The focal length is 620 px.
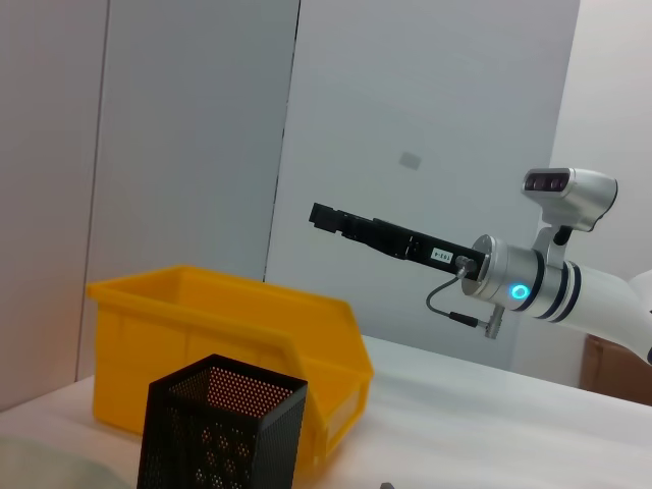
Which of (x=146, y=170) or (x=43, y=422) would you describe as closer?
(x=43, y=422)

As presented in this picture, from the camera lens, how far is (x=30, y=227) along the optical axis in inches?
20.92

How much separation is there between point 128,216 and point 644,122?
258.4 cm

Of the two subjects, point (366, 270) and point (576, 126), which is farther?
point (576, 126)

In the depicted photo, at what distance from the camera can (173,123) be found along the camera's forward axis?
68.8cm

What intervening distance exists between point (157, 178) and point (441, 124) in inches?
17.92

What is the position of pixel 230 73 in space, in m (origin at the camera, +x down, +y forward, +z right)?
(-0.219, 0.783, -0.111)

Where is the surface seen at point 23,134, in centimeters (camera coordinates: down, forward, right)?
(-9.1, 50.7, -23.9)

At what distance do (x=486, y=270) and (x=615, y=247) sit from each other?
252.8 cm

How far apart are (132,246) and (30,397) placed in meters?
0.18

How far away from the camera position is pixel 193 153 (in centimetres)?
73.4

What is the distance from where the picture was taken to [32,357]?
0.56 m

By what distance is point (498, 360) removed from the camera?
0.98 m

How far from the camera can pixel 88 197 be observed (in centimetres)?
58.7

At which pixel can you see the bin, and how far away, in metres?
[235, 326], 0.468 metres

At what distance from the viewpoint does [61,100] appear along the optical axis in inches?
21.09

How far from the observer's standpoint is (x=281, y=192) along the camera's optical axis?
97.3cm

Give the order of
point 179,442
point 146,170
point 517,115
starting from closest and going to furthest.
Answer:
point 179,442 → point 146,170 → point 517,115
